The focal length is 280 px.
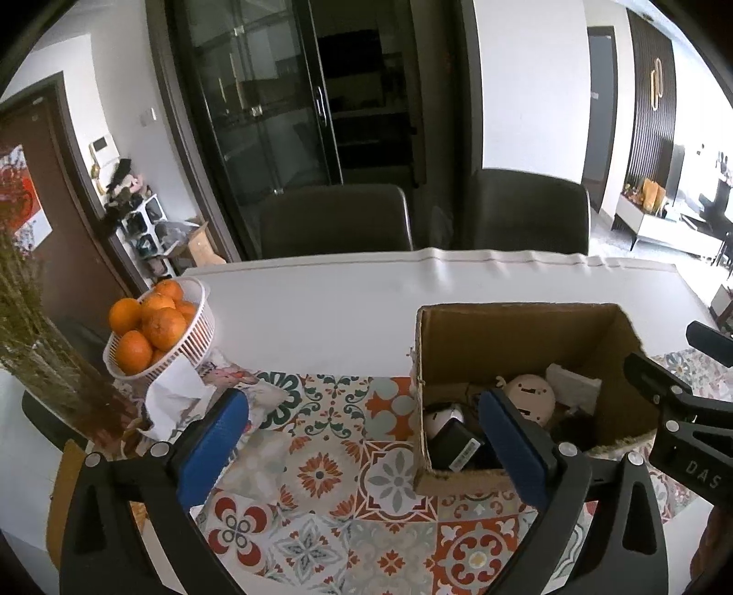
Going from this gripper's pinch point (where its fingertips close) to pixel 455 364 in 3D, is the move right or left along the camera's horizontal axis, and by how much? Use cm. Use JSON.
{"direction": "right", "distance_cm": 10.4}

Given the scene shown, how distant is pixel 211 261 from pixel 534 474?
191.3 centimetres

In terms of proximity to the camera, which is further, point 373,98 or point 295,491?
point 373,98

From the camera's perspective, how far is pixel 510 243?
68.3 cm

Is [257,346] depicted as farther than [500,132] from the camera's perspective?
No

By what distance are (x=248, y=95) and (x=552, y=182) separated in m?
1.41

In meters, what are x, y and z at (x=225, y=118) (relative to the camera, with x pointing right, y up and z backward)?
(-0.743, 1.042, -1.121)

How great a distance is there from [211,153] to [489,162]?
1.50 meters

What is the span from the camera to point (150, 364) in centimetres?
35.3

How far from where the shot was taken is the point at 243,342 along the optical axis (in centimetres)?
46.0

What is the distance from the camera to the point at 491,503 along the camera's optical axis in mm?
237

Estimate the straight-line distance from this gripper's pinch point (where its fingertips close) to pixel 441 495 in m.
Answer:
0.23

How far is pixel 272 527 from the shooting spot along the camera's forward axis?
0.808 feet

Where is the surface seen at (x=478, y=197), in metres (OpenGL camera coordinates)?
(0.305, 0.301, -0.657)

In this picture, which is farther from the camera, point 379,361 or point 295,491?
point 379,361

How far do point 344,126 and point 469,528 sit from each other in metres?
3.26

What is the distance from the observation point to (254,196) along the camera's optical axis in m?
1.50

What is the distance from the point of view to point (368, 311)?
18.60 inches

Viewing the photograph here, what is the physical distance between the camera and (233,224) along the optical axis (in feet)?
5.33

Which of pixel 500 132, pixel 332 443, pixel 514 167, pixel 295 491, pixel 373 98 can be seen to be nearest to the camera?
pixel 295 491

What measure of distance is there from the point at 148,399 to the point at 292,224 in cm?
51.1

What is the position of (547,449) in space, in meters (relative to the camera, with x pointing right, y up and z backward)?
(0.056, -0.042, -0.065)

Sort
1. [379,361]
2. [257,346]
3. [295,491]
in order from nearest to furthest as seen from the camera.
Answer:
[295,491], [379,361], [257,346]

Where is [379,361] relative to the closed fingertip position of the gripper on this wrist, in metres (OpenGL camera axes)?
(0.023, -0.037, -0.269)

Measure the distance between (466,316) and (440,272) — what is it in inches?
11.25

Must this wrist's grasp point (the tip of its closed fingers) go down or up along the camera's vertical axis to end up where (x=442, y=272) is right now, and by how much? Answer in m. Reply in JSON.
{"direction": "up", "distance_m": 0.108}

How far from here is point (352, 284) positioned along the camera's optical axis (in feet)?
1.73
